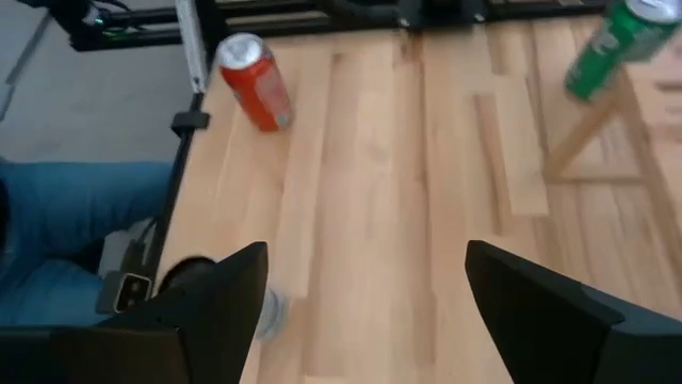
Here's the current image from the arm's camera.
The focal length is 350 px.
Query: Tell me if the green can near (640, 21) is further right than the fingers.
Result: yes
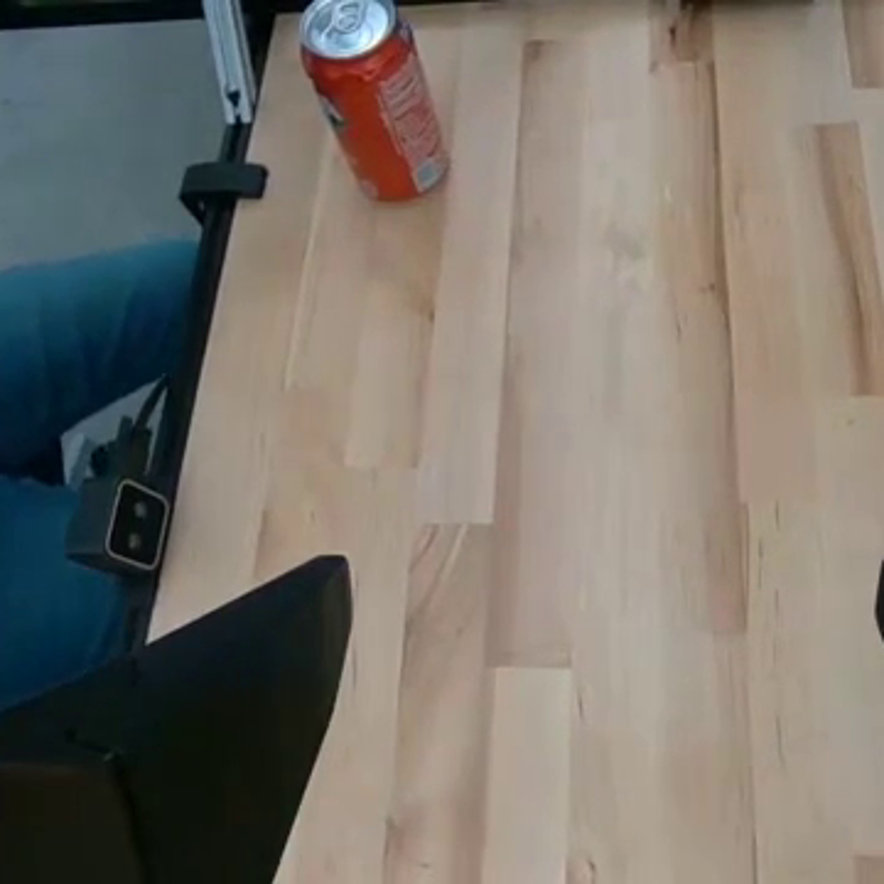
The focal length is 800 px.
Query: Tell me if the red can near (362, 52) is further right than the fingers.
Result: no
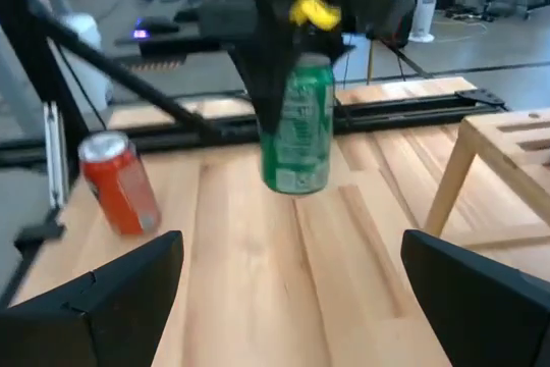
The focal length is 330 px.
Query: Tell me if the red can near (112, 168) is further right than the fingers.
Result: no
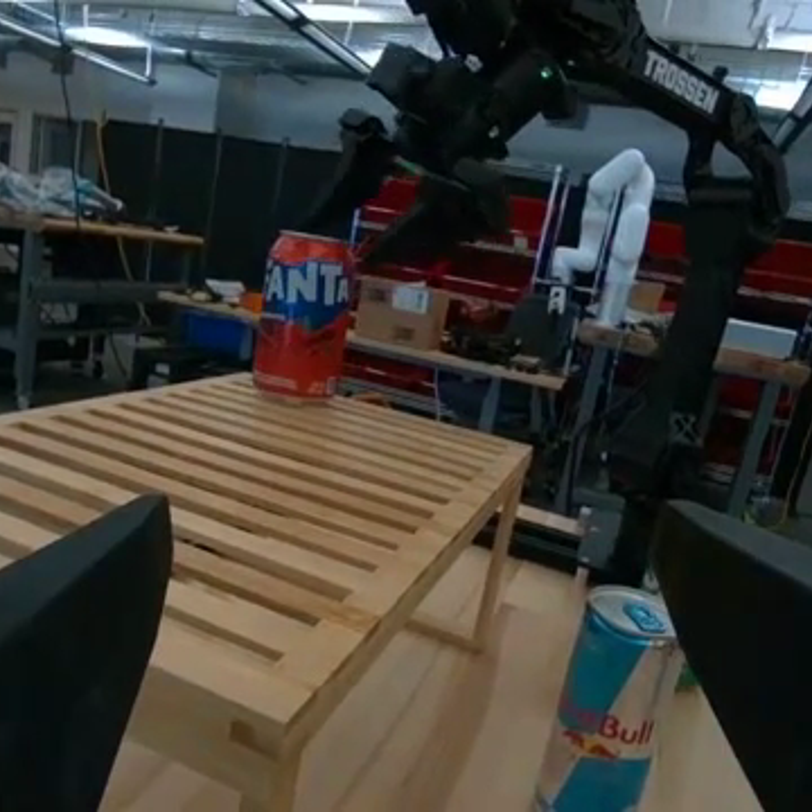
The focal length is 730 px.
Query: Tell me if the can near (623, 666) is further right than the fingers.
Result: yes
